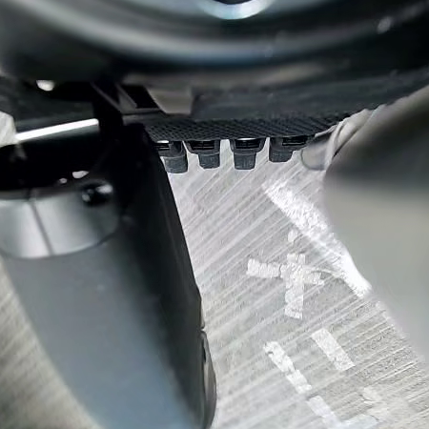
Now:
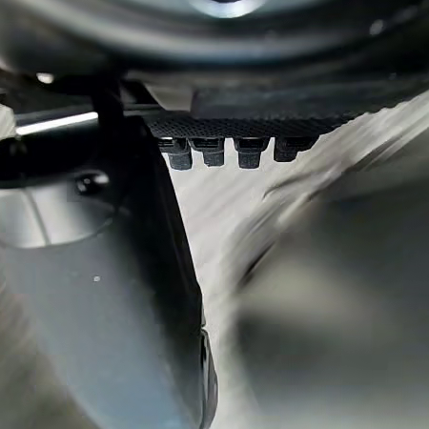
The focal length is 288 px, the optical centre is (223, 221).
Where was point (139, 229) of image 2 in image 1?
on the gripper
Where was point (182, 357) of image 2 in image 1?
on the gripper
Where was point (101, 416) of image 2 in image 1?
on the gripper
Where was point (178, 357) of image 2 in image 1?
on the gripper
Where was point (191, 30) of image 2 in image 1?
on the gripper
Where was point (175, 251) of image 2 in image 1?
on the gripper
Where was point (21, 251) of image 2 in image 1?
on the gripper
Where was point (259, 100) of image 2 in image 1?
on the gripper
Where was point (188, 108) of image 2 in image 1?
on the gripper
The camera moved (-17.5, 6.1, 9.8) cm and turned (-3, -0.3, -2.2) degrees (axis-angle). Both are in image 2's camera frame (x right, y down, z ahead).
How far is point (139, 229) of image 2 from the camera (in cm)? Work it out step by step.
Same point in image 1: it moves with the camera, so can't triangulate
Depth ~ 4.5 cm
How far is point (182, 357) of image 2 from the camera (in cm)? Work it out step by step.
Same point in image 1: it moves with the camera, so can't triangulate
Depth ~ 5.8 cm
